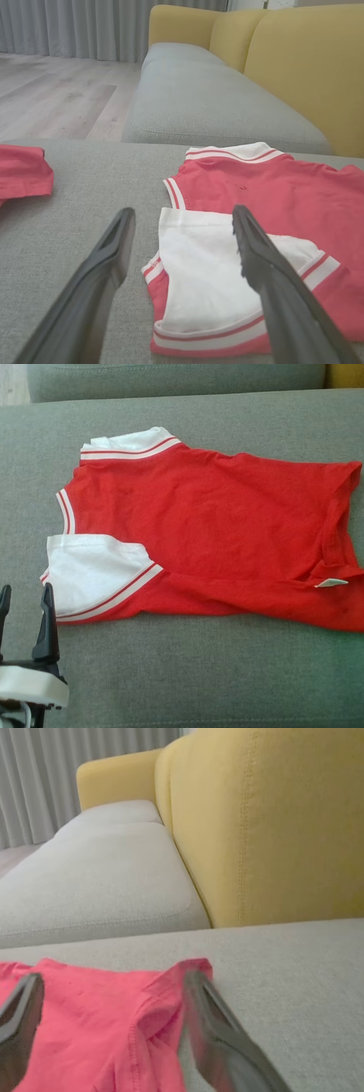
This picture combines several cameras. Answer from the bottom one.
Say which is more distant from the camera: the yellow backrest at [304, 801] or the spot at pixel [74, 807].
the spot at pixel [74, 807]

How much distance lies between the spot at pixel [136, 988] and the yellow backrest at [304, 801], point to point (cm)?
37.8 cm

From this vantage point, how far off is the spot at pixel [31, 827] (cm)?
368.3 cm

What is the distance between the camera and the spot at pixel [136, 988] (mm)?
314 mm

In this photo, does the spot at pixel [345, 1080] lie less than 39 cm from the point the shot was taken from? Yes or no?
yes

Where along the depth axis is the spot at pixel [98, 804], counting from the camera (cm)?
285.8 cm

